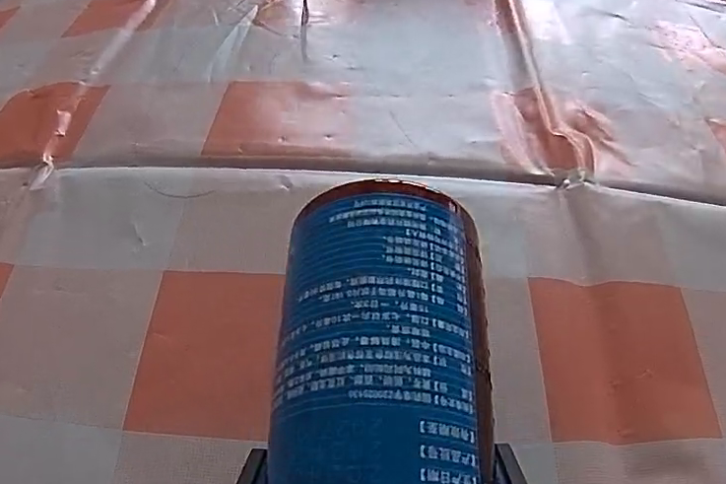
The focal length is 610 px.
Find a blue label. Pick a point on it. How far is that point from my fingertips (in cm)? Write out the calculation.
Where the fingertips would meet: at (379, 466), depth ≈ 13.1 cm
Blue label: at (377, 396), depth ≈ 9.7 cm
Forward = object depth - fingertip depth = 9.7 - 13.1 = -3.4 cm
Right of the fingertips ≈ 0.0 cm
Down from the fingertips ≈ -2.1 cm
Total distance = sqrt(forward^2 + right^2 + down^2) = sqrt((-3.4)^2 + 0.0^2 + (-2.1)^2) = 4.0 cm
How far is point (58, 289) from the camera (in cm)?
17.6
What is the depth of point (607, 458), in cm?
15.0
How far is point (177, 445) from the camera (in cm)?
14.8
